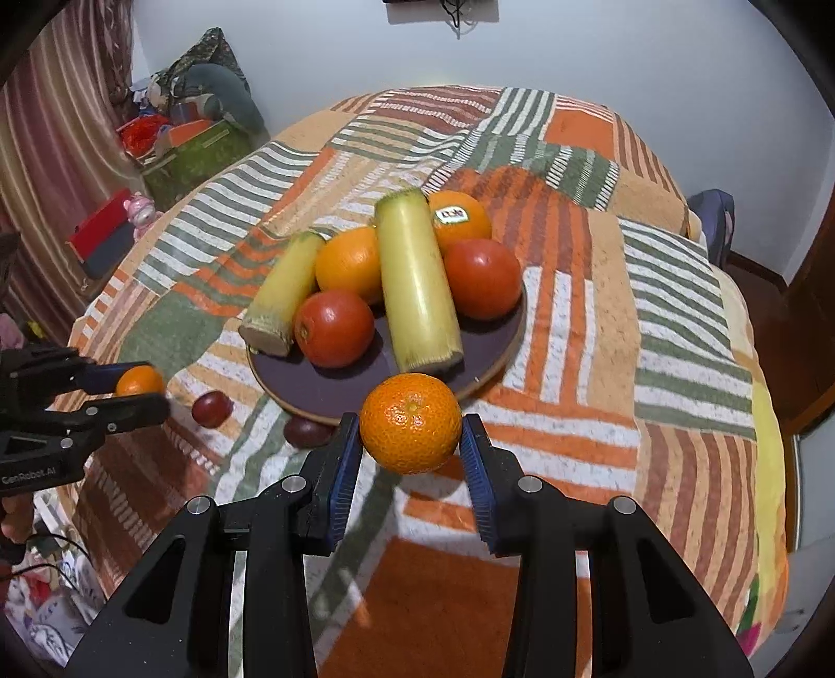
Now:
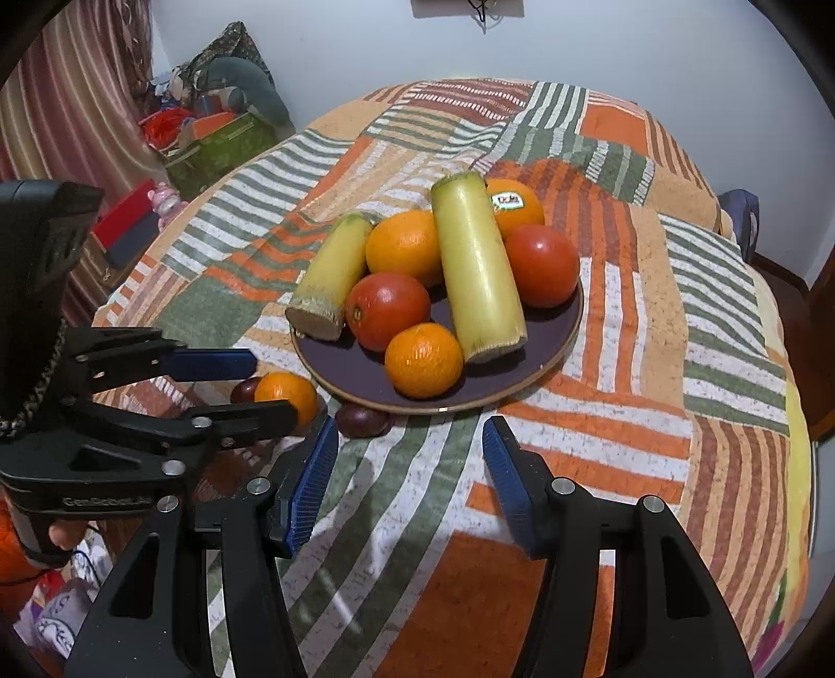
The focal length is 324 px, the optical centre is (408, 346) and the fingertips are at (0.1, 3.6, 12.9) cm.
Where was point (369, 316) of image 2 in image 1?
[314, 334]
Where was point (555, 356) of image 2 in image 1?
[491, 369]
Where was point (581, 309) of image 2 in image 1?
[523, 319]
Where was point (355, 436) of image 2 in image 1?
[302, 446]
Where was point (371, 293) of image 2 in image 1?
[316, 311]
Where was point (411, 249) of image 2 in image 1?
[355, 267]
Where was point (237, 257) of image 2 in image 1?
[203, 272]
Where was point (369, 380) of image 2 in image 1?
[315, 395]
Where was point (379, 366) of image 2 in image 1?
[326, 381]
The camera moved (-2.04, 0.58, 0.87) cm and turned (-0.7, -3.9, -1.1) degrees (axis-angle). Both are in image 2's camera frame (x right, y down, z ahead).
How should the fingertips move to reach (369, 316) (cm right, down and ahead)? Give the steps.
Same point in image 1: (314, 334)
Lens distortion: too large to triangulate
Depth by eye ≈ 16.6 cm
Right of the camera = (x - centre x) · depth / focal length = (369 - 408) · 16.6 / 324 = -2.0 cm
Down from the camera = (y - centre y) · depth / focal length = (316 - 346) · 16.6 / 324 = -1.5 cm
From the fingertips = (right, down, depth) - fingertips = (-2.0, -1.5, 16.6) - (0.1, 3.6, 12.9) = (-2.1, -5.1, 3.7) cm
Would closing now pinch that exact spot? no
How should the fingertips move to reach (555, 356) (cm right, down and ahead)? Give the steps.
Same point in image 1: (491, 369)
Lens distortion: too large to triangulate
Depth by eye ≈ 15.2 cm
Right of the camera ≈ 7.5 cm
Down from the camera ≈ 0.5 cm
From the fingertips = (right, down, depth) - fingertips = (7.5, 0.5, 15.2) - (0.1, 3.6, 12.9) = (7.4, -3.1, 2.3) cm
Would closing now pinch that exact spot? no
